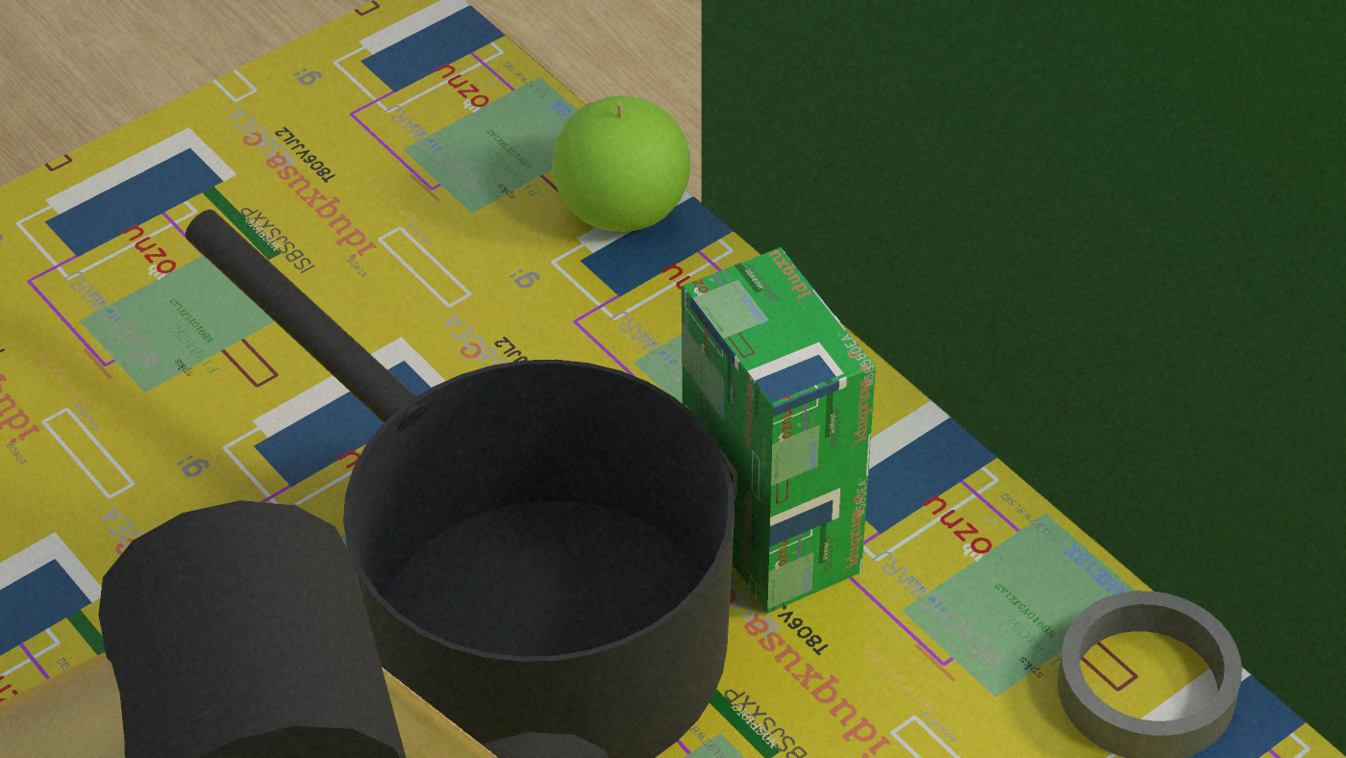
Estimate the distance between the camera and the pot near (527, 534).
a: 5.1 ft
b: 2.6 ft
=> a
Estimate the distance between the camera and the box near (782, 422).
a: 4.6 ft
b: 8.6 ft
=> a
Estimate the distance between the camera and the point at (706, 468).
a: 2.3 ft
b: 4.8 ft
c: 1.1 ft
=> b
